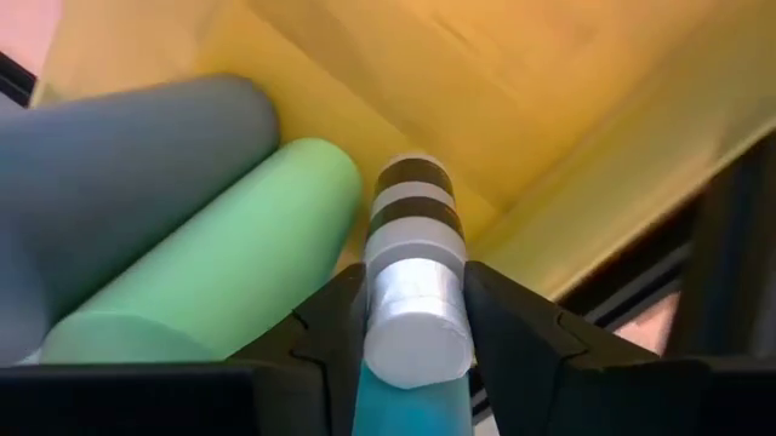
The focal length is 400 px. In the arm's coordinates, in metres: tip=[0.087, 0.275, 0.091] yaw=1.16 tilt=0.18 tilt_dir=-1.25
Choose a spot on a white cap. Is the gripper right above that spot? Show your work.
White cap: at (417, 345)
Where the gripper would land: (424, 282)
Offset right in the image ≈ 0.000 m
Offset up in the image ≈ -0.001 m
Image right, in the arm's axes = (cos(yaw), sin(yaw)) = (cos(1.16), sin(1.16)) = (0.399, 0.917)
Image up, in the arm's axes = (-sin(yaw), cos(yaw)) = (-0.917, 0.399)
Move = offset right * image right + offset up * image up = 0.000 * (0.399, 0.917) + (-0.001) * (-0.917, 0.399) = (0.001, 0.000) m
Goal = tip + move = (0.087, 0.275) + (0.001, 0.000) = (0.088, 0.275) m
Distance to move = sqrt(0.001^2 + 0.000^2) = 0.001 m
Lined up (within 0.02 m)? 0.001 < 0.02, so yes
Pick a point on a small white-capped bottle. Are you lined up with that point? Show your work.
Small white-capped bottle: at (416, 302)
Where the gripper would land: (424, 282)
Offset right in the image ≈ 0.000 m
Offset up in the image ≈ 0.009 m (as if seen from straight overhead; perspective puts the point's pixel below the landing spot)
Image right, in the arm's axes = (cos(yaw), sin(yaw)) = (cos(1.16), sin(1.16)) = (0.399, 0.917)
Image up, in the arm's axes = (-sin(yaw), cos(yaw)) = (-0.917, 0.399)
Move = offset right * image right + offset up * image up = 0.000 * (0.399, 0.917) + 0.009 * (-0.917, 0.399) = (-0.008, 0.004) m
Goal = tip + move = (0.087, 0.275) + (-0.008, 0.004) = (0.079, 0.279) m
Distance to move = sqrt((-0.008)^2 + 0.004^2) = 0.009 m
Lined up (within 0.02 m)? 0.009 < 0.02, so yes
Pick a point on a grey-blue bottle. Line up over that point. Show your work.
Grey-blue bottle: at (121, 182)
Where the gripper would land: (424, 282)
Offset right in the image ≈ -0.074 m
Offset up in the image ≈ 0.030 m
Image right, in the arm's axes = (cos(yaw), sin(yaw)) = (cos(1.16), sin(1.16)) = (0.399, 0.917)
Image up, in the arm's axes = (-sin(yaw), cos(yaw)) = (-0.917, 0.399)
Move = offset right * image right + offset up * image up = -0.074 * (0.399, 0.917) + 0.030 * (-0.917, 0.399) = (-0.057, -0.056) m
Goal = tip + move = (0.087, 0.275) + (-0.057, -0.056) = (0.030, 0.219) m
Distance to move = sqrt((-0.057)^2 + (-0.056)^2) = 0.080 m
Already lined up (within 0.02 m)? 0.080 >= 0.02, so no
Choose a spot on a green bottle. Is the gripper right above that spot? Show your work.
Green bottle: at (230, 253)
Where the gripper would land: (424, 282)
Offset right in the image ≈ -0.049 m
Offset up in the image ≈ 0.012 m
Image right, in the arm's axes = (cos(yaw), sin(yaw)) = (cos(1.16), sin(1.16)) = (0.399, 0.917)
Image up, in the arm's axes = (-sin(yaw), cos(yaw)) = (-0.917, 0.399)
Move = offset right * image right + offset up * image up = -0.049 * (0.399, 0.917) + 0.012 * (-0.917, 0.399) = (-0.031, -0.040) m
Goal = tip + move = (0.087, 0.275) + (-0.031, -0.040) = (0.056, 0.235) m
Distance to move = sqrt((-0.031)^2 + (-0.040)^2) = 0.051 m
Lined up (within 0.02 m)? 0.051 >= 0.02, so no
